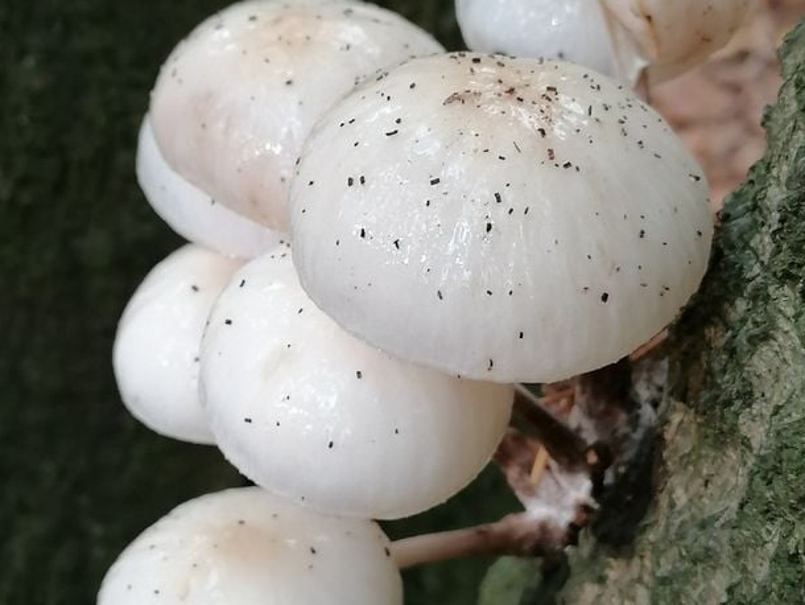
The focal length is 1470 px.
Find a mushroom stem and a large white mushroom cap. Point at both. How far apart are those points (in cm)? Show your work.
Mushroom stem: at (486, 540), depth ≈ 27.0 cm
Large white mushroom cap: at (500, 215), depth ≈ 19.7 cm
Offset across the image ≈ 5.6 cm
Depth offset = 27.0 - 19.7 = 7.3 cm
Total distance = √(offset across the image² + depth offset²) = √(5.6² + 7.3²) = 9.2 cm
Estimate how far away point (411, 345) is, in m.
0.199
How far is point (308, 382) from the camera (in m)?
0.223
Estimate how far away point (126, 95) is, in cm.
34.4
